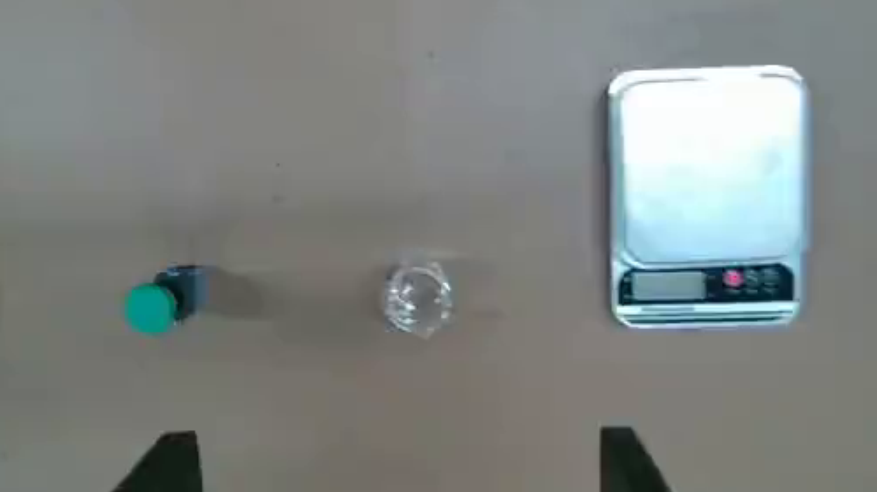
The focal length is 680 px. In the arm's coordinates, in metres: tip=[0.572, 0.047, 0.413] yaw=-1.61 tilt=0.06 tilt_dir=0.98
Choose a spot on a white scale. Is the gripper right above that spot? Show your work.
White scale: pixel (709, 143)
Spot straight below the gripper: (459, 219)
Error right in the picture: about 0.190 m
Error up in the picture: about 0.061 m
Picture right, in the arm's axes = (cos(yaw), sin(yaw)) = (cos(-1.61), sin(-1.61)) = (-0.039, -0.999)
Picture up, in the arm's axes = (-sin(yaw), cos(yaw)) = (0.999, -0.039)
Move = error right * picture right + error up * picture up = 0.190 * (-0.039, -0.999) + 0.061 * (0.999, -0.039) = (0.054, -0.192) m
Goal = tip + move = (0.572, 0.047) + (0.054, -0.192) = (0.626, -0.145) m
Distance to move = sqrt(0.054^2 + (-0.192)^2) = 0.199 m
Lined up (within 0.02 m)? 0.199 >= 0.02, so no
